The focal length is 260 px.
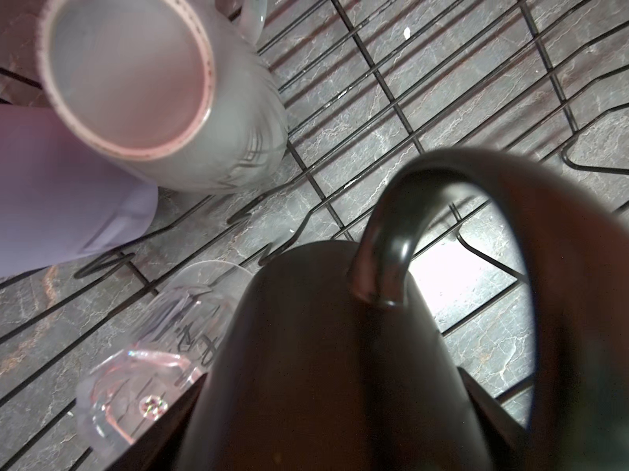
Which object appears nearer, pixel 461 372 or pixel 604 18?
pixel 461 372

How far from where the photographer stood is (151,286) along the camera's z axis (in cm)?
23.6

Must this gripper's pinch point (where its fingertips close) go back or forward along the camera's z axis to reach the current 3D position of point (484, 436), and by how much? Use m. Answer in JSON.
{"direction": "back", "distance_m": 0.028}

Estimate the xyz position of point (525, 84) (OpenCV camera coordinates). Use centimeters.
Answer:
(17.3, -11.7, 20.5)

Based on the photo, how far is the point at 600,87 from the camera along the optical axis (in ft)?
0.673

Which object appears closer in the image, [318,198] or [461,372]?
[461,372]

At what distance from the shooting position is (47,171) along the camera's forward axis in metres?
0.127

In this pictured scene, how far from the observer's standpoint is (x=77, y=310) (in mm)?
240

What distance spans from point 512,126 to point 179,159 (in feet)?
0.824

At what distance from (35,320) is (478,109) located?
0.404 meters

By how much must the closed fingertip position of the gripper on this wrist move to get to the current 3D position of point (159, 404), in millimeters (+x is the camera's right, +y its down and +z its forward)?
(-79, 25, 35)

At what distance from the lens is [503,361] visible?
25.6 cm

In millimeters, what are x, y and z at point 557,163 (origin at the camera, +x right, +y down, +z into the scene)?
(213, -60, 217)

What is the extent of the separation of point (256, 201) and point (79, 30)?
144mm

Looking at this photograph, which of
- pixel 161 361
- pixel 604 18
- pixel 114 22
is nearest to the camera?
pixel 114 22

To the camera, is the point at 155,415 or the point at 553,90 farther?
the point at 553,90

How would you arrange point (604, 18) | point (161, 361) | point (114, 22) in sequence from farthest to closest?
1. point (604, 18)
2. point (161, 361)
3. point (114, 22)

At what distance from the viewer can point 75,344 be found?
24.6 centimetres

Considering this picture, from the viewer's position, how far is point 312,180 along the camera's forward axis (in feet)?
0.717

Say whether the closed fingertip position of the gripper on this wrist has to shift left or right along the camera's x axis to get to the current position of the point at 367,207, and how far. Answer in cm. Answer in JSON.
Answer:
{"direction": "right", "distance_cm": 3.9}

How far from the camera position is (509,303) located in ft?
0.799

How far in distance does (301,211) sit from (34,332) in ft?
0.817

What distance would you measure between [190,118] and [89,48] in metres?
0.033

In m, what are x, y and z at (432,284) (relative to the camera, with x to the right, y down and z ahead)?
(0.110, 0.042, 0.239)

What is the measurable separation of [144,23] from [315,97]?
5.47 inches

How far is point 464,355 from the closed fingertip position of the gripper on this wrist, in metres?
0.223

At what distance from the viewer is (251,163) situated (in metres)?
0.136
